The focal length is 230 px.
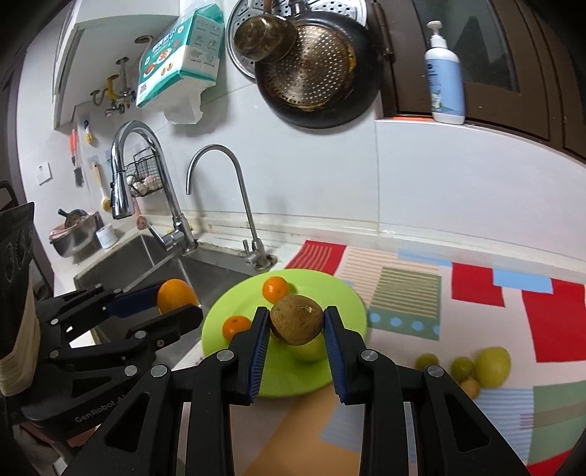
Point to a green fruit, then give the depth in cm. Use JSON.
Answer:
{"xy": [311, 352], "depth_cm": 22.3}

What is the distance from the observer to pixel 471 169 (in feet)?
0.859

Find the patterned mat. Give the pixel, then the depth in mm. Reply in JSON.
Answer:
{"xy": [476, 293], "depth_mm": 274}

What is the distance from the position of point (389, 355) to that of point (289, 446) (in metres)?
0.154

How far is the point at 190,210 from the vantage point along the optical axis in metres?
0.674

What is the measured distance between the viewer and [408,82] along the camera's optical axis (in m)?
0.284

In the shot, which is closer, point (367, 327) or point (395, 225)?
point (367, 327)

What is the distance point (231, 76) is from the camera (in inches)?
14.24

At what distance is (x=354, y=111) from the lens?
295 mm

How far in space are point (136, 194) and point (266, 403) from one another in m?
0.738

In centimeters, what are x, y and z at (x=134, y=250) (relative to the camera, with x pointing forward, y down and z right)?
(69.4, -0.6, -61.2)

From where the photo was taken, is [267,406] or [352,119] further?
[352,119]

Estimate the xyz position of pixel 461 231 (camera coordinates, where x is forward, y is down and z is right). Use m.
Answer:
(0.321, -0.036, 0.291)

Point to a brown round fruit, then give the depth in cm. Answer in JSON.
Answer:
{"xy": [296, 322], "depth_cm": 10.7}

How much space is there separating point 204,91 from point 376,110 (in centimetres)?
39.7

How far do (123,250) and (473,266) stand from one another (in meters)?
1.081

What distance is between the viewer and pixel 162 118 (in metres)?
0.520

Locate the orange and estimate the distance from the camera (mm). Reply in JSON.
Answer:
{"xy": [175, 293], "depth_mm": 142}

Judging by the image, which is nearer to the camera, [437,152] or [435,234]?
[437,152]

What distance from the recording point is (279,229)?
1.667 feet

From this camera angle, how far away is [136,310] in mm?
139
